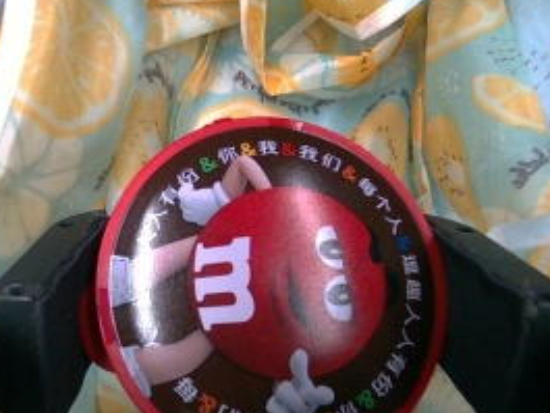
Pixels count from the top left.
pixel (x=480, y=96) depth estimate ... 15.2 cm
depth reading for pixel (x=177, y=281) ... 7.6 cm
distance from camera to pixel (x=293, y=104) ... 20.4 cm
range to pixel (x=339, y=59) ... 18.1 cm
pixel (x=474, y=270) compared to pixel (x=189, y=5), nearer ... pixel (x=474, y=270)
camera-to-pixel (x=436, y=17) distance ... 17.1 cm
